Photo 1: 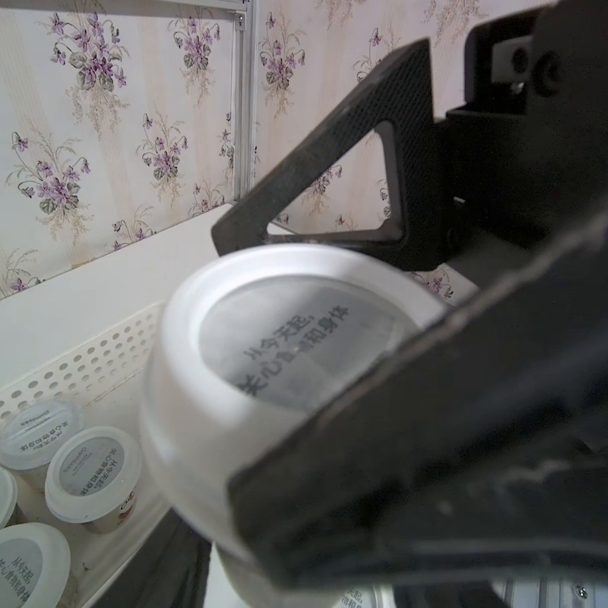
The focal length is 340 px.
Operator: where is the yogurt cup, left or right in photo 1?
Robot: Left.
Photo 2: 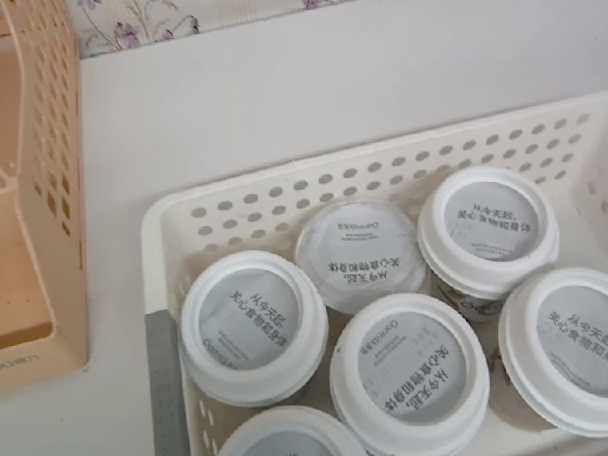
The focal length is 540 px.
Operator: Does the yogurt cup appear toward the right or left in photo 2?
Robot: Right.
